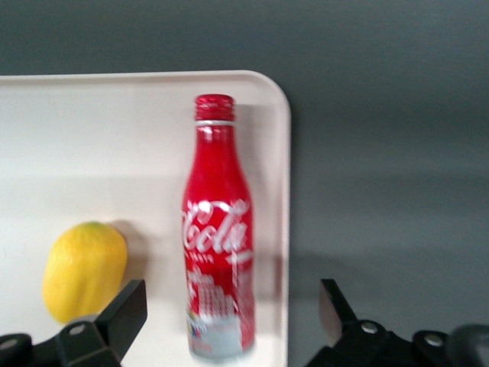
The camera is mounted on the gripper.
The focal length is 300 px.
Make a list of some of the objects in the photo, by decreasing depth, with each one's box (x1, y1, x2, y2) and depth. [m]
white tray: [0, 71, 290, 367]; 0.245 m
yellow mango: [42, 222, 128, 323]; 0.211 m
red coca-cola bottle: [182, 94, 255, 359]; 0.196 m

